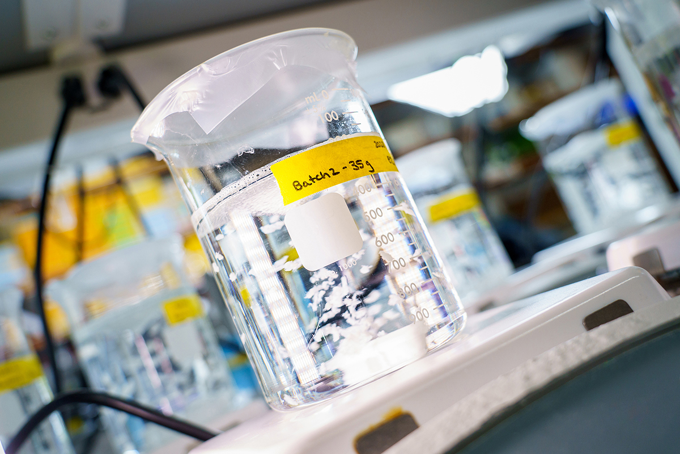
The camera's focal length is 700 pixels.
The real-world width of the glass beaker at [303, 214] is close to four inches.
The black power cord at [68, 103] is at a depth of twenty-four inches.
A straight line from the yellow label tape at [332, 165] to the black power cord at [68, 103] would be fourteen inches long.
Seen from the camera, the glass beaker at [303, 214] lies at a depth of thirteen inches.
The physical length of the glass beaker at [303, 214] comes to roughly seven inches.
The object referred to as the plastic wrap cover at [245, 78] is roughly five inches long.
